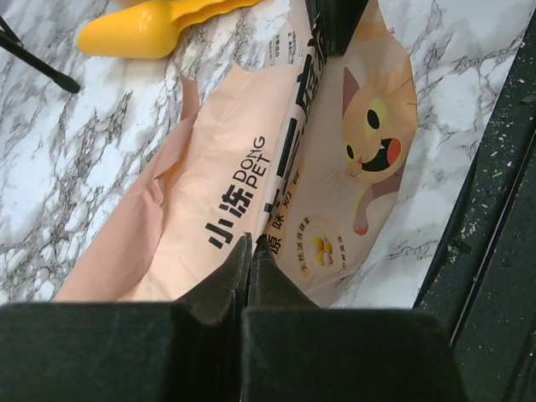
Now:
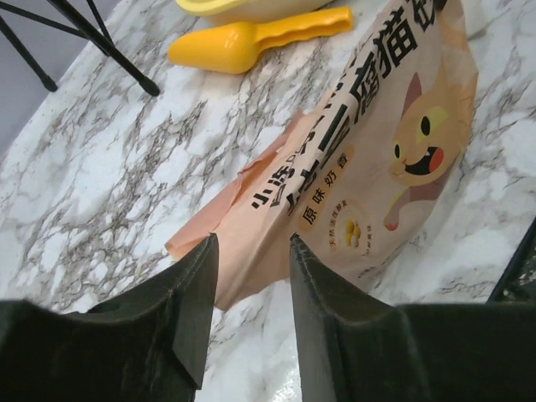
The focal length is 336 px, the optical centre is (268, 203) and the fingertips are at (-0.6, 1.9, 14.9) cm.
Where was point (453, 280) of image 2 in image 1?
[399, 244]
